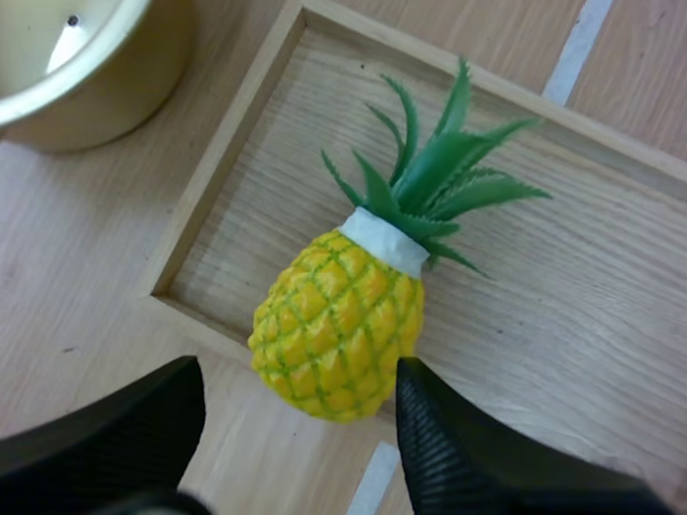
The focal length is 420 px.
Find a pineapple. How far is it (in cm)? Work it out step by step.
Position in the image: (335, 324)
Endpoints: (267, 384), (468, 132)
Size in pixels = sqrt((468 - 267)**2 + (384 - 132)**2) = 322 px
Physical size ~ 11.1 cm
Distance from the camera = focal length * physical size / size in pixels = 420 * 11.1 / 322 = 14.5 cm
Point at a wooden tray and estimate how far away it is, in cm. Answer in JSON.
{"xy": [573, 335], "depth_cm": 18.3}
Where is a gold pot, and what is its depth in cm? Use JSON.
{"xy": [89, 67], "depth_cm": 13.8}
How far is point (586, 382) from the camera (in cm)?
18.1
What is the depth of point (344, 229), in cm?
15.0
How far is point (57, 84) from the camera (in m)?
0.137
